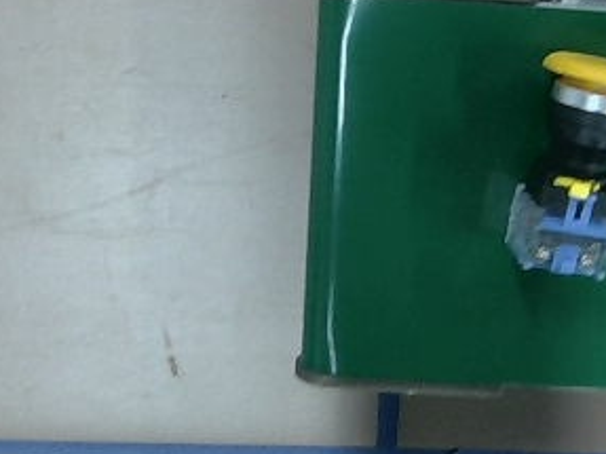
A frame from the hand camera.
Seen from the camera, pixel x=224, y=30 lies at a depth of 42.5 cm.
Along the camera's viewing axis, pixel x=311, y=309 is 38.5 cm out.
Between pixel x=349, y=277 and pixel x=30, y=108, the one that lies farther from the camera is pixel x=30, y=108.
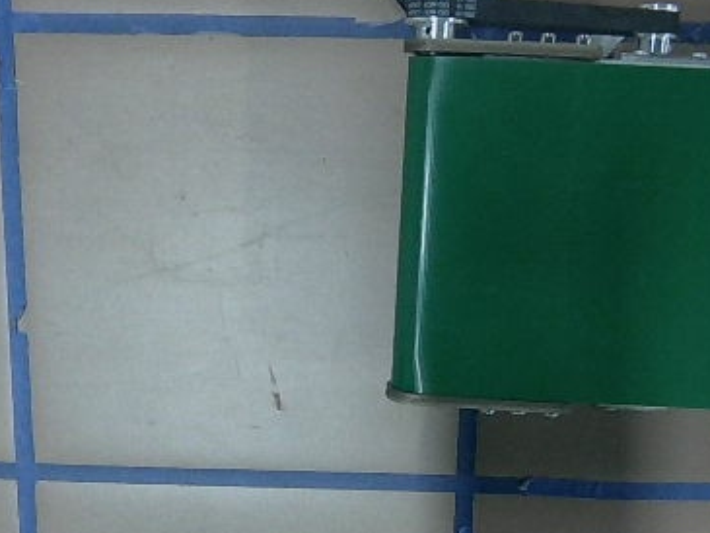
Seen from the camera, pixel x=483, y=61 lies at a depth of 37.6 cm.
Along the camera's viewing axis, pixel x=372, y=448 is 48.4 cm out.
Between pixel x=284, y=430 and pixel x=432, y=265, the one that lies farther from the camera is pixel x=284, y=430.
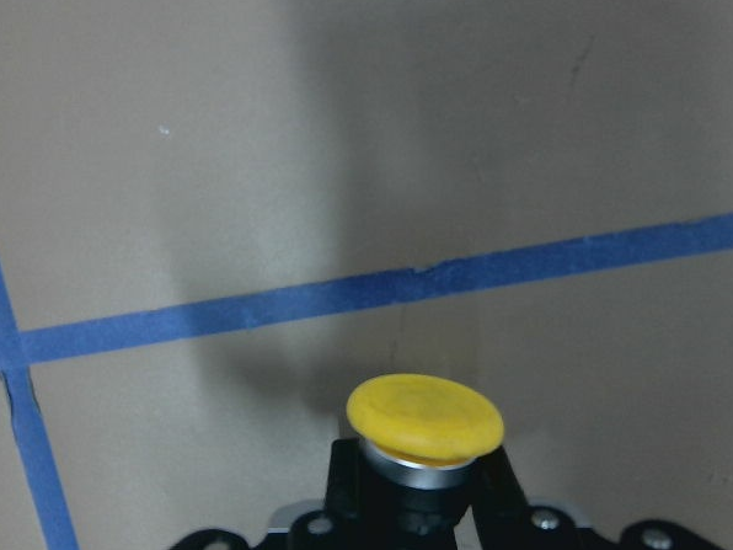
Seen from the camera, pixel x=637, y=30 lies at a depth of 14.9 cm.
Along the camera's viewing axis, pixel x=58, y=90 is 15.3 cm out.
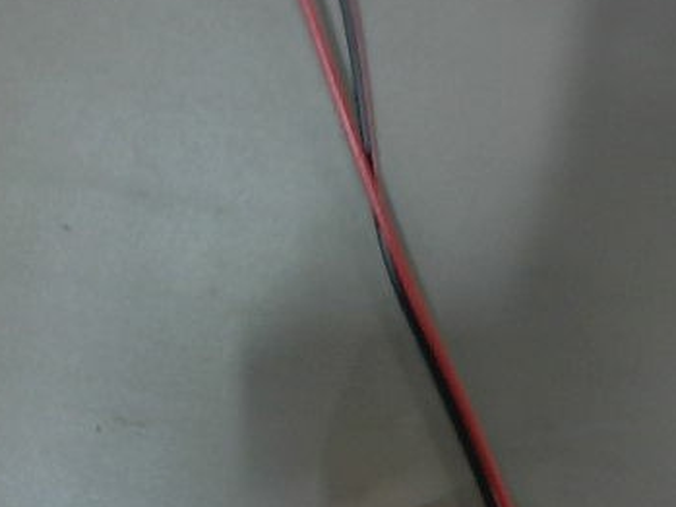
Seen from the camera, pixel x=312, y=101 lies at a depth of 18.2 cm.
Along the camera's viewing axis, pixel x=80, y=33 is 18.2 cm out.
